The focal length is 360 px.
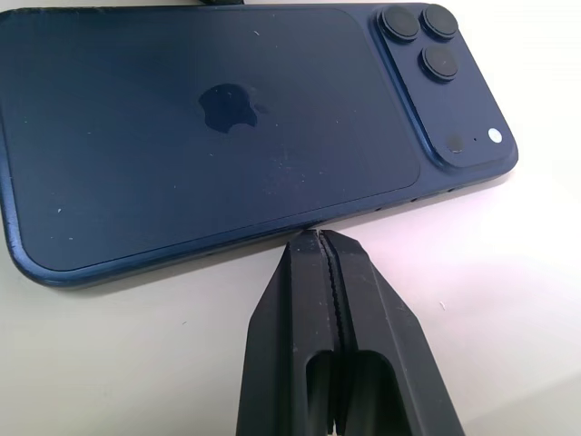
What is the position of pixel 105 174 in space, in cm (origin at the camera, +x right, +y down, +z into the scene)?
(-4.3, -1.0, 8.5)

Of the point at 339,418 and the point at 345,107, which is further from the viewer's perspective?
the point at 345,107

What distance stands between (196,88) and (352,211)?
0.055m

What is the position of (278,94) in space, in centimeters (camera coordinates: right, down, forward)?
(-0.2, -3.6, 10.5)

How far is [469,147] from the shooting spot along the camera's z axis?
119mm

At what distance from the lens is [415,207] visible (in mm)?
118

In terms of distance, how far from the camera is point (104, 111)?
0.294 feet

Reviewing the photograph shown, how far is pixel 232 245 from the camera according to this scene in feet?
0.296

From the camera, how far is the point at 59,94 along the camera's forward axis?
0.088 metres

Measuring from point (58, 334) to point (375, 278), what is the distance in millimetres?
71

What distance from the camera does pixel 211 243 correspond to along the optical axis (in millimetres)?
87

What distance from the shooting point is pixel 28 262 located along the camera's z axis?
0.077m

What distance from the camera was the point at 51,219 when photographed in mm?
80

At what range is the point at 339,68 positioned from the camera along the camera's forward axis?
4.51 inches

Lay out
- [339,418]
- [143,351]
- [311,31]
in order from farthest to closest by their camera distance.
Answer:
[311,31]
[143,351]
[339,418]

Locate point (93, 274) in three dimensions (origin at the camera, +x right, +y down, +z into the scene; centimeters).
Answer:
(-4.3, 1.3, 7.9)

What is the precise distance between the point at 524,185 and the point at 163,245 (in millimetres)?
134

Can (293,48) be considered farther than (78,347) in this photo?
Yes

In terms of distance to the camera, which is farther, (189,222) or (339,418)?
(189,222)

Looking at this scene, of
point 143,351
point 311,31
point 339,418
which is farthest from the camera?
point 311,31

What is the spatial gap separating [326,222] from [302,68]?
0.049m

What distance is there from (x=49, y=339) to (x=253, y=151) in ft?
0.216

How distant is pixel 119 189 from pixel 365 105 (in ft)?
0.250
